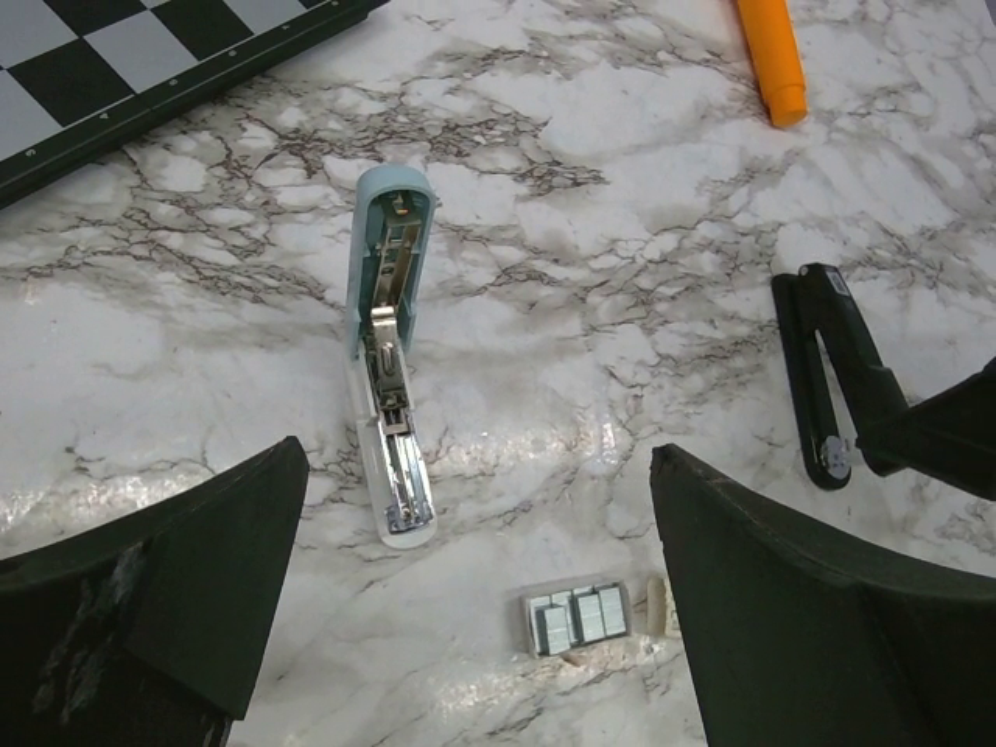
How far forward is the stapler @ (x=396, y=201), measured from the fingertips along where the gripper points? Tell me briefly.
The stapler @ (x=396, y=201): 11.6 centimetres.
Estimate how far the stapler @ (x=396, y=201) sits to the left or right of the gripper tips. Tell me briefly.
Maybe 3.3 centimetres to the left.
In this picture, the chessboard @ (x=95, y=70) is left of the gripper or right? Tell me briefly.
Looks like left.
